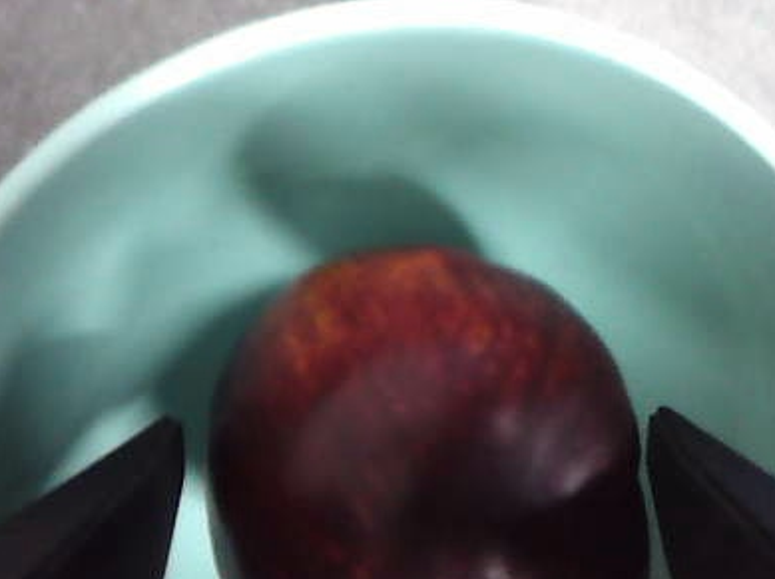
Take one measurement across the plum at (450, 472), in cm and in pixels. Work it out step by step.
Physical size ≈ 5.2 cm
Endpoints: (212, 472), (636, 472)
Size in the image = 636 − 212 = 424 px
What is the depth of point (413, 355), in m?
0.10
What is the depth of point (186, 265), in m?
0.14
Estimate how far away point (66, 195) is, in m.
0.10
